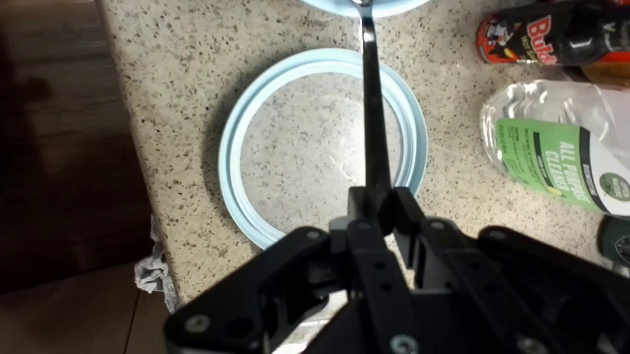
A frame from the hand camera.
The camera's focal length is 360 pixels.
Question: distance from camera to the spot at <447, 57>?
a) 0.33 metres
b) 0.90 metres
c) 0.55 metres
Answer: a

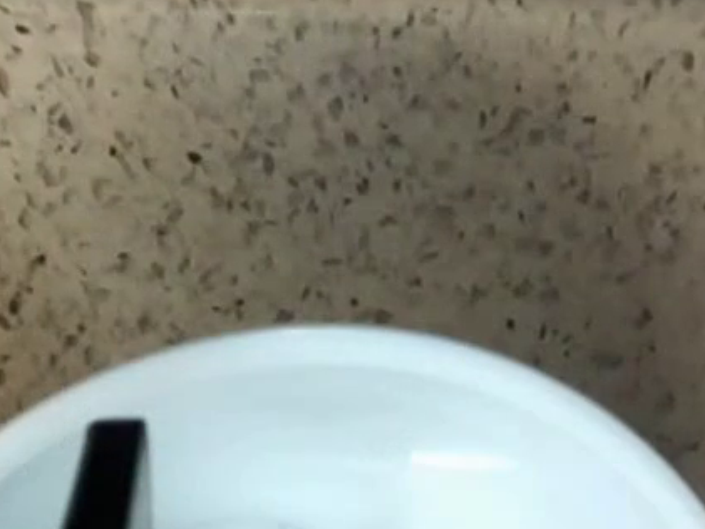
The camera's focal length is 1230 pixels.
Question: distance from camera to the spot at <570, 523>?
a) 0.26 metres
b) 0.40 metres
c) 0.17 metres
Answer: a

